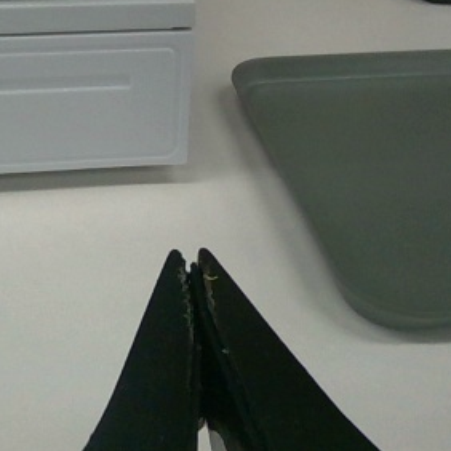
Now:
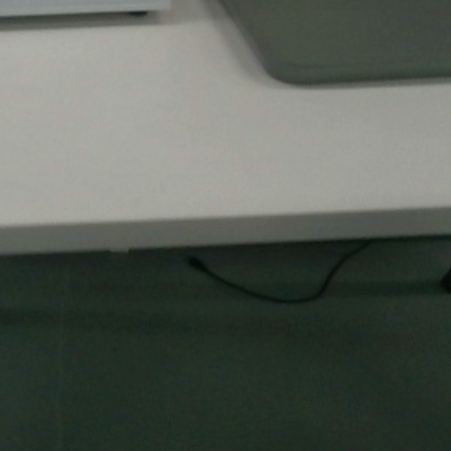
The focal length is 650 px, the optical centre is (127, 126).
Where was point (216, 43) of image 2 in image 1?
[257, 226]
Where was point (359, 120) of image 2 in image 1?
out of view
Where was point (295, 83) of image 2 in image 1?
[393, 327]
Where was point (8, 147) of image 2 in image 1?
out of view
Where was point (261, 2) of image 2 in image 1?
[314, 137]
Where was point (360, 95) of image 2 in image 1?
out of view
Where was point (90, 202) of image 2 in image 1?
out of view
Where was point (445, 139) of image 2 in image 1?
out of view
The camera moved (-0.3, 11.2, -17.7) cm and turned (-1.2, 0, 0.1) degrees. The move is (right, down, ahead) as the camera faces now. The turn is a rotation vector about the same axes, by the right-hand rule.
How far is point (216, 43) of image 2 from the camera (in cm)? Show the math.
In image 1: (257, 226)
Lens distortion: small
With the camera's turn undone = (257, 226) rotated by (1.2, 0, -0.1) degrees = (257, 212)
Disparity in y = 212 - 43 = 169 px
Pixels from centre = 212 - 126 = 86 px
Depth = (focal length × move down - pixels from centre × move ahead) / disparity = (650 × 11.2 - 86 × (-17.7)) / 169 = (7280 - (-1522.2)) / 169 = 8802.2 / 169 = 52.1 cm
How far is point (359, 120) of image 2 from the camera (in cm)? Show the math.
In image 1: out of view, so can't triangulate
Depth ≈ 41.7 cm
